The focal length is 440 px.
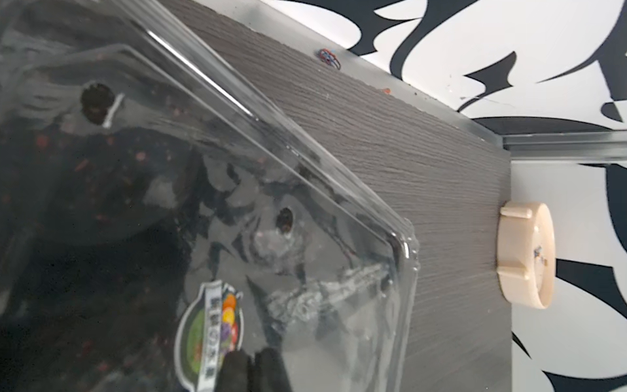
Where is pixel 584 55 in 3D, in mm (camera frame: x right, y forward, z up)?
(216, 383, 110)

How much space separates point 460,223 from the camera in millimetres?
508

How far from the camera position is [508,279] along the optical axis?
1.959 feet

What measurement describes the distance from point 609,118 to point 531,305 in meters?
0.231

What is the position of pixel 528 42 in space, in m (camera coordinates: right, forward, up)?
(0.162, 0.354, 0.113)

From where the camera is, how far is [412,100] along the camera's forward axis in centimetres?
44.5

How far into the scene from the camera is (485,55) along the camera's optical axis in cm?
38.0

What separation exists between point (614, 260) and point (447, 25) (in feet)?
1.595

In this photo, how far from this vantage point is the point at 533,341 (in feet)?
2.341

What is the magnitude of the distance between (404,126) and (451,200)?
12.5 cm

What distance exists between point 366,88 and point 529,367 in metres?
0.539

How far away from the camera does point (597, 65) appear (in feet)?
1.332

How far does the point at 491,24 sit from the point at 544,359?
532mm

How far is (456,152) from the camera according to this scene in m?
0.501

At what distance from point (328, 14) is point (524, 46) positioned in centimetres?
16.9

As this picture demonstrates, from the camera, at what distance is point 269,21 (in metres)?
0.274

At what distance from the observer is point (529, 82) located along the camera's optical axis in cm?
44.7

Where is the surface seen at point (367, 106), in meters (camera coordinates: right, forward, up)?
(0.040, 0.347, 0.067)
